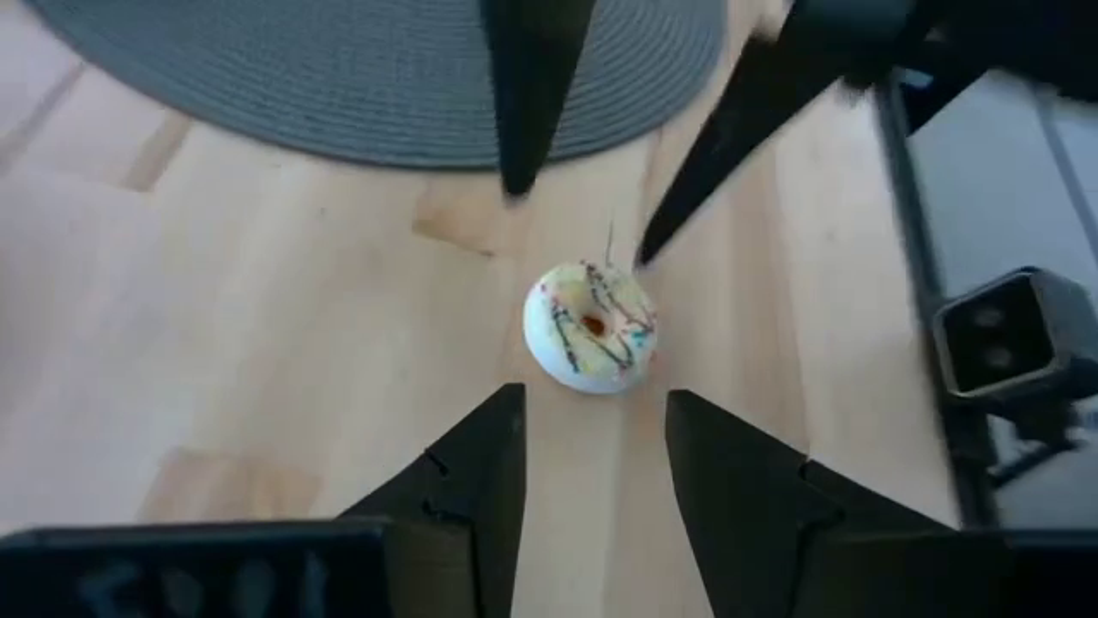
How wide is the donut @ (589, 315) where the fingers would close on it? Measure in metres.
0.047 metres
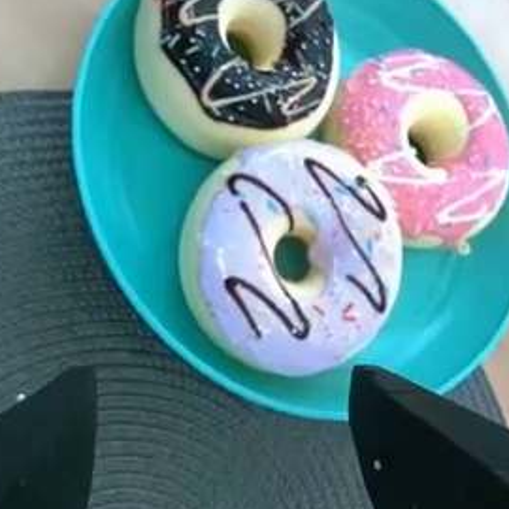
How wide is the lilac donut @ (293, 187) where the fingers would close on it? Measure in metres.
0.080 metres
